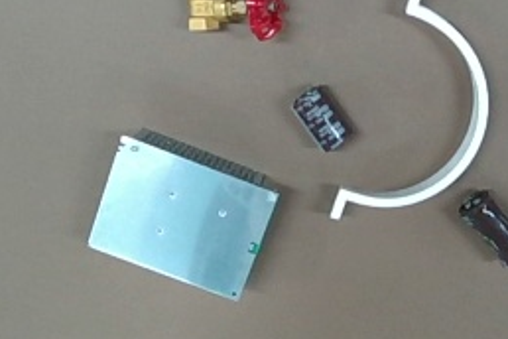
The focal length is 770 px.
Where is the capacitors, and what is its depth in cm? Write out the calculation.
Position in the image: (321, 119)
Opposite edges: (303, 89), (341, 147)
Span in the image = √((341 − 303)² + (147 − 89)²) = 69 px
Actual span ≈ 5.4 cm
Depth = focal length × actual span ÷ span in the image = 770 × 5.4 ÷ 69 = 60.3 cm
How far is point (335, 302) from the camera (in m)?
0.653
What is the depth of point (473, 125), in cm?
59.8
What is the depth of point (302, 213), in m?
0.638
